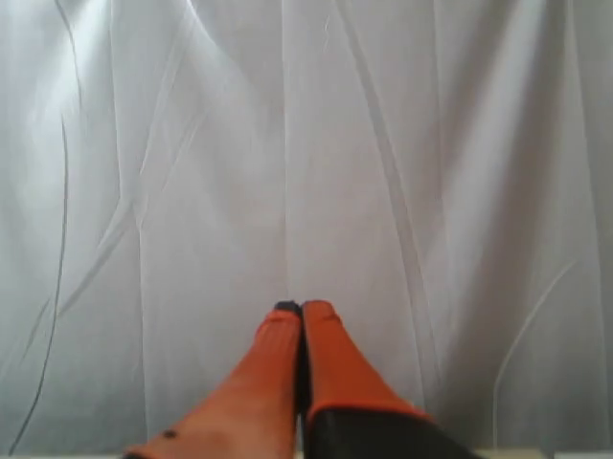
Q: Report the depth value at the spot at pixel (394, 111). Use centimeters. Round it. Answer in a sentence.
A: The spot at pixel (394, 111) is at a depth of 63 cm.
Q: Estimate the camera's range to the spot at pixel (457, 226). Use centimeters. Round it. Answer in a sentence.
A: The camera is separated from the spot at pixel (457, 226) by 63 cm.
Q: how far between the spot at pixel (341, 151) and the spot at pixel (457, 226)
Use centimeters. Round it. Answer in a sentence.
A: The vector from the spot at pixel (341, 151) to the spot at pixel (457, 226) has a length of 18 cm.
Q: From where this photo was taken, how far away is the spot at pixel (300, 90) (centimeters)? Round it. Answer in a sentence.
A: Looking through the camera, the spot at pixel (300, 90) is about 65 cm away.
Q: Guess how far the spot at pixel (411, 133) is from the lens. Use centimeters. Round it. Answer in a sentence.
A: The distance from the camera to the spot at pixel (411, 133) is 63 cm.
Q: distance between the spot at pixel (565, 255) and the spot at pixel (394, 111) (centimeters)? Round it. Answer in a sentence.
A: The actual distance between the spot at pixel (565, 255) and the spot at pixel (394, 111) is close to 28 cm.
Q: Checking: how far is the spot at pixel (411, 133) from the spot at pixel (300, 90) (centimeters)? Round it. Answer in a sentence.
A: distance from the spot at pixel (411, 133) to the spot at pixel (300, 90) is roughly 16 cm
